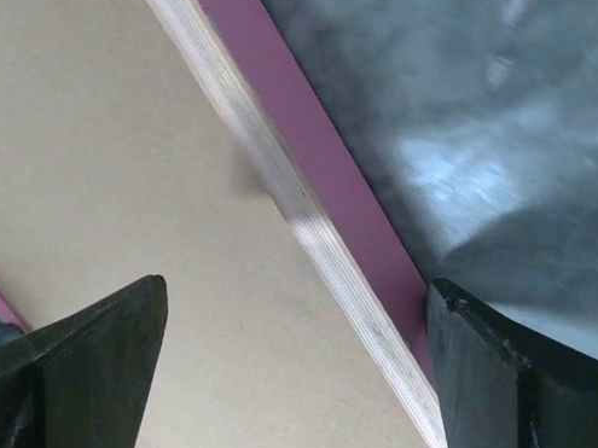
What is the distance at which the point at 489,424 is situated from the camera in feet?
0.300

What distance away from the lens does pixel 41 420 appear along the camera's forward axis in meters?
0.082

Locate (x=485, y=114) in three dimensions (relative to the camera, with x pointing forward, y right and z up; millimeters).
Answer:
(118, 43, 25)

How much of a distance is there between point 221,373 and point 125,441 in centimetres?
12.8

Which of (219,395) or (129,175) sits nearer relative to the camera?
(129,175)

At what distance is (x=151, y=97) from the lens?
17.7 centimetres

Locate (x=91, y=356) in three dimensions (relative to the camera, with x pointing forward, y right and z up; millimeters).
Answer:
(100, -39, -25)

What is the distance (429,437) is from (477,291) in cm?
5.2

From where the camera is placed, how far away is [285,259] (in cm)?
17.8

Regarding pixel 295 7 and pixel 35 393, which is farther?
pixel 295 7

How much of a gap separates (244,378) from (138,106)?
12.4 centimetres

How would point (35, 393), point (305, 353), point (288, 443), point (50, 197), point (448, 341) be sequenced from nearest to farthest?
1. point (35, 393)
2. point (448, 341)
3. point (305, 353)
4. point (288, 443)
5. point (50, 197)

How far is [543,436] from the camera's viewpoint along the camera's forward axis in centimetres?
7.1

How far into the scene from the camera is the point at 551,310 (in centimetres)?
13.5

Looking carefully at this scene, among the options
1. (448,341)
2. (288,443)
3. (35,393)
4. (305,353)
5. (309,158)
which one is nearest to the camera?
(35,393)

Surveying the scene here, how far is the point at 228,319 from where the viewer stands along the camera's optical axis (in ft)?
0.715

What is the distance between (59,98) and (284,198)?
0.120m

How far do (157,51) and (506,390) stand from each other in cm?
13.8

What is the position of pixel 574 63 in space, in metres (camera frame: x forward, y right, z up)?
(0.102, 0.055, 0.032)

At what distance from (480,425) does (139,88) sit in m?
0.146

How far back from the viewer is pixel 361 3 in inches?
4.79

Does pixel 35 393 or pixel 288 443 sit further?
pixel 288 443

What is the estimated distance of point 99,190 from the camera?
8.99 inches
